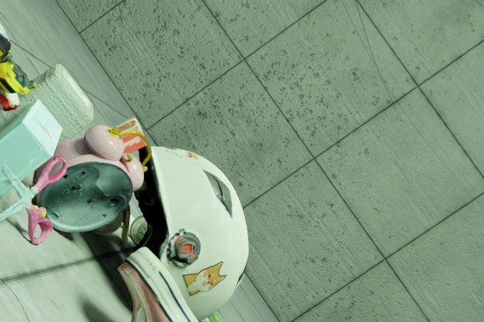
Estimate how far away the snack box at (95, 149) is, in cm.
95.8
